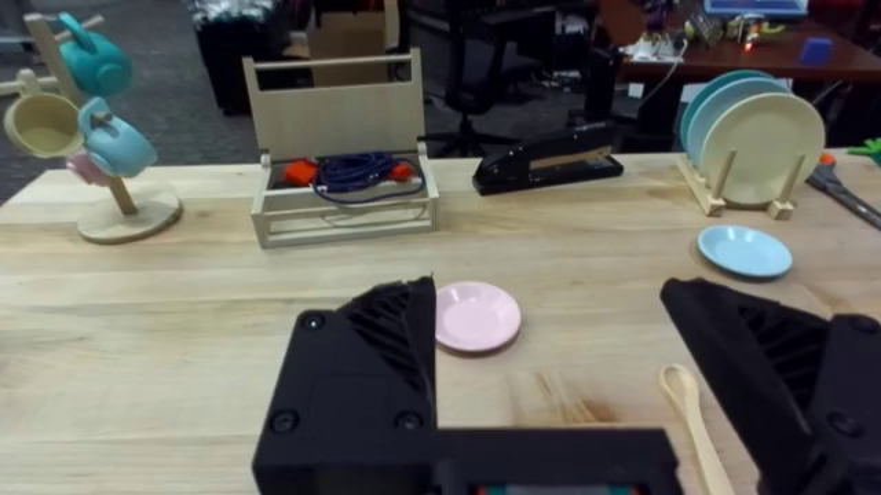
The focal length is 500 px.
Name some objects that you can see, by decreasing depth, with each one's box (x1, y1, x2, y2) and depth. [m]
black stapler: [472, 122, 624, 195]; 0.592 m
scissors: [807, 154, 881, 230]; 0.582 m
light blue plate: [679, 70, 772, 150]; 0.556 m
wooden box: [244, 50, 438, 249]; 0.546 m
light blue plate: [686, 77, 790, 169]; 0.541 m
wooden mug rack: [677, 150, 807, 220]; 0.539 m
wooden mug rack: [0, 14, 182, 245]; 0.538 m
dark blue cable: [311, 153, 425, 205]; 0.521 m
cream plate: [701, 94, 825, 205]; 0.508 m
light blue plate: [698, 226, 793, 278]; 0.481 m
teal cup: [77, 98, 158, 177]; 0.467 m
teal cup: [58, 12, 132, 96]; 0.467 m
beige cup: [4, 70, 83, 158]; 0.455 m
pink plate: [435, 282, 522, 352]; 0.412 m
wooden spoon: [659, 364, 735, 495]; 0.358 m

